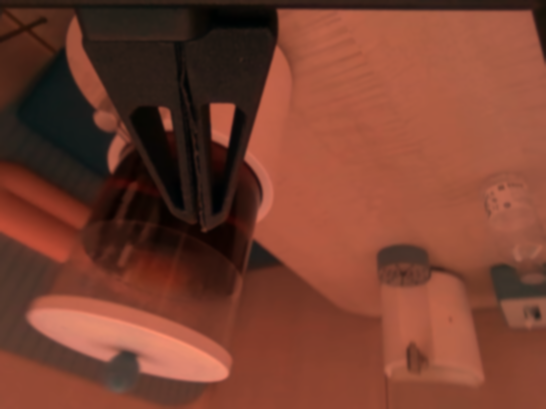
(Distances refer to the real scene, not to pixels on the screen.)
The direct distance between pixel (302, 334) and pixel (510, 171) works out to 95.1 cm.
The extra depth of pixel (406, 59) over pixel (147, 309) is 27.1 cm.
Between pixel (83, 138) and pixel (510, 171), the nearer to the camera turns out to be pixel (510, 171).
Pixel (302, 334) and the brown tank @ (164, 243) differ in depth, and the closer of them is the brown tank @ (164, 243).
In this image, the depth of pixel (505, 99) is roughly 57.3 cm.
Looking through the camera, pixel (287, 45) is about 54.1 cm away.
